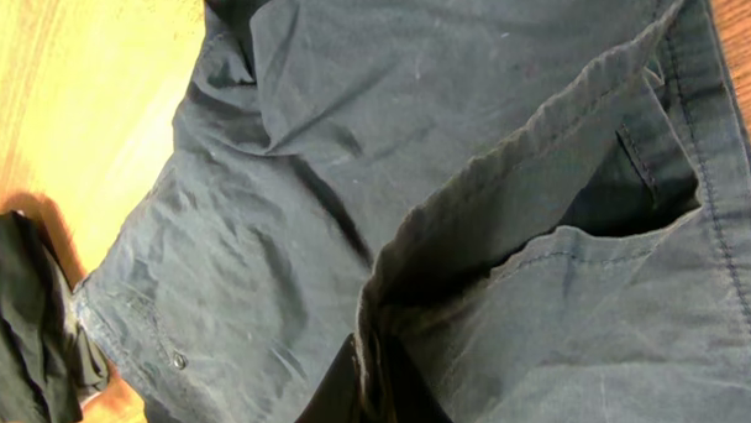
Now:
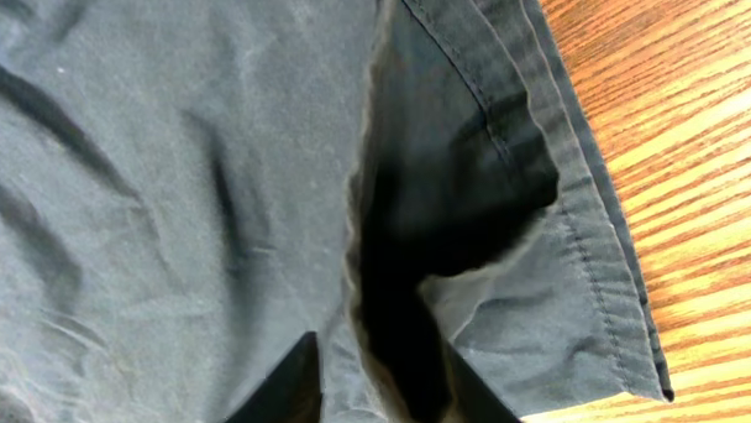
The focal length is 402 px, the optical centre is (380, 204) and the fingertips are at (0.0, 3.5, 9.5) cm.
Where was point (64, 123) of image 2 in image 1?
[344, 217]
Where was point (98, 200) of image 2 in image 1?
[348, 273]
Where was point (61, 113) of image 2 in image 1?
[345, 211]
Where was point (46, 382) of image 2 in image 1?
[254, 396]
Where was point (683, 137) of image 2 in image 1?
out of view
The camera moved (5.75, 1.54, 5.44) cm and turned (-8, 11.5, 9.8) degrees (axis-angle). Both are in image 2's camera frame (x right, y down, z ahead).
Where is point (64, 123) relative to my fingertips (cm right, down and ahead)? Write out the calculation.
Same point in image 1: (344, 217)
Lens distortion: small
Corrected for the turn = (344, 217) rotated by (8, -11.5, -9.8) degrees = (258, 174)
Shift in x = 258 - 64 = 194 px
Pixels from centre = 258 - 380 = -122 px
Depth = (focal length * move right - pixels from centre * move ahead) / shift = (402 * 5.75 - (-122) * 5.44) / 194 = (2311.5 - (-663.68)) / 194 = 2975.18 / 194 = 15.3 cm
Right of the camera ≈ -12.2 cm
Down from the camera ≈ -3.1 cm
Offset = (right, down, depth) - fingertips = (-12.2, -3.1, 15.3) - (0.0, 3.5, 9.5) = (-12.2, -6.6, 5.8) cm
Would closing now pinch that exact spot? no
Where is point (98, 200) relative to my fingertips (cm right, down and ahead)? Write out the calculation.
Same point in image 1: (348, 273)
Lens distortion: small
Corrected for the turn = (348, 273) rotated by (8, -11.5, -9.8) degrees = (274, 229)
Shift in x = 274 - 98 = 176 px
Pixels from centre = 274 - 380 = -106 px
Depth = (focal length * move right - pixels from centre * move ahead) / shift = (402 * 5.75 - (-106) * 5.44) / 176 = (2311.5 - (-576.64)) / 176 = 2888.14 / 176 = 16.4 cm
Right of the camera ≈ -11.7 cm
Down from the camera ≈ -0.1 cm
Offset = (right, down, depth) - fingertips = (-11.7, -0.1, 16.4) - (0.0, 3.5, 9.5) = (-11.7, -3.6, 6.9) cm
Would closing now pinch that exact spot? no
